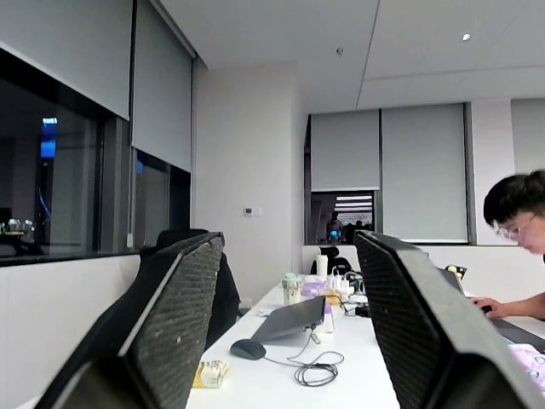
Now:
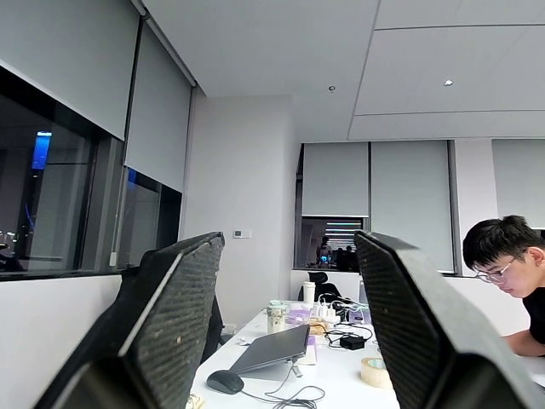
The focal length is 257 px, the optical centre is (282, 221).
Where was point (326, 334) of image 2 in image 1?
[341, 304]
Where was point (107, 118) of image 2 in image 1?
[110, 98]
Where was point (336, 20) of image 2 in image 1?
out of view
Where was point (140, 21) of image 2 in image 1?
out of view
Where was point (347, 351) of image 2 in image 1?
[362, 319]
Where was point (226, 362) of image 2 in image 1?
[247, 332]
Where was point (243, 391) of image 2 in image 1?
[265, 357]
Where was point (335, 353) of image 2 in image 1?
[352, 321]
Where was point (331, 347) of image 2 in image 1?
[347, 315]
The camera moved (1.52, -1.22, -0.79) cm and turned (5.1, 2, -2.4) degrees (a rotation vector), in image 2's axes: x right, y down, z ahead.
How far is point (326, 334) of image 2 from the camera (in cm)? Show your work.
Match in image 1: (341, 304)
Lens distortion: small
Without the rotation = (341, 304) rotated by (-5.1, -2, 2.4) degrees = (329, 332)
Shift in x = 329 - 326 = 3 px, too small to triangulate
Estimated depth ~ 115.0 cm
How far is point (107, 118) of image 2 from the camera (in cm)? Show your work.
Match in image 1: (110, 98)
Lens distortion: small
Without the rotation = (110, 98) rotated by (-5.1, -2, 2.4) degrees = (109, 115)
Shift in y = 115 - 118 = -3 px, too small to triangulate
Estimated depth ~ 164.2 cm
